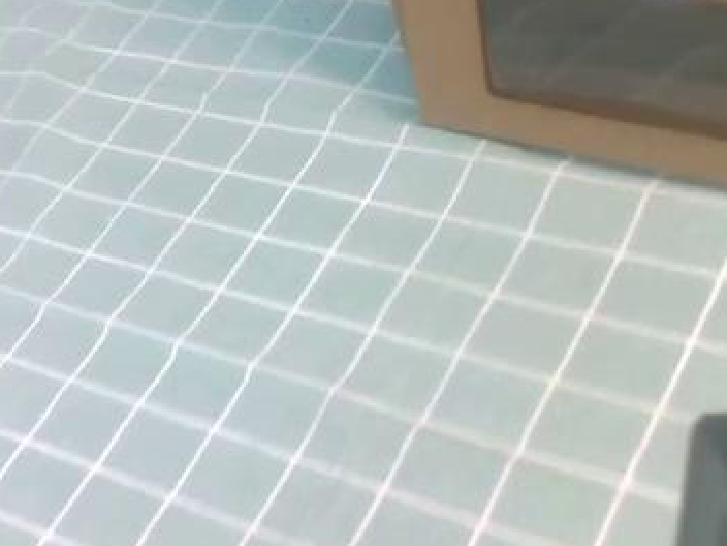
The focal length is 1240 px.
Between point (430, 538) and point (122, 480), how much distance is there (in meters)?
0.154

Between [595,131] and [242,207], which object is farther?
[242,207]

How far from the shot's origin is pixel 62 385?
0.627m

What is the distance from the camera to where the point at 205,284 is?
64.7cm

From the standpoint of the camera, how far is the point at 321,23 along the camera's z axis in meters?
0.768

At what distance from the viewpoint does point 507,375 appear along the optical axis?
557mm

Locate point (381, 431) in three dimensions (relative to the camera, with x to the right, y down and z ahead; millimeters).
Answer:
(8, 70, 555)

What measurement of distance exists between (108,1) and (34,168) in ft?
0.532

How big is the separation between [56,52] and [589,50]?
1.322ft

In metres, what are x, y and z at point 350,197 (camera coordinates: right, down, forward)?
(-0.007, -0.040, 0.659)

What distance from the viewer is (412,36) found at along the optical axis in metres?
0.629

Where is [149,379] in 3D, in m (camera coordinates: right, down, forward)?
(-0.106, 0.053, 0.614)

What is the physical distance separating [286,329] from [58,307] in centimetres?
13.7

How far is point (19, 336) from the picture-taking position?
0.659 m

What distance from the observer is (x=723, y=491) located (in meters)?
0.100

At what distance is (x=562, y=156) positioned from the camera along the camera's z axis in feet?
2.082

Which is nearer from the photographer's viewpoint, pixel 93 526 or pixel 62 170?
pixel 93 526

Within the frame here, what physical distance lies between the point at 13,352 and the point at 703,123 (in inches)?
14.29

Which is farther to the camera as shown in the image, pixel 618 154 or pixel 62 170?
pixel 62 170

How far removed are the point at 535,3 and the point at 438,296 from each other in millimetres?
142

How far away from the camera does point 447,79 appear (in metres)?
0.638

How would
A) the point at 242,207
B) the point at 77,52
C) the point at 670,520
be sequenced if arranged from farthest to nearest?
the point at 77,52, the point at 242,207, the point at 670,520

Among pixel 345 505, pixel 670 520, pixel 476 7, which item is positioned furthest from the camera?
pixel 476 7
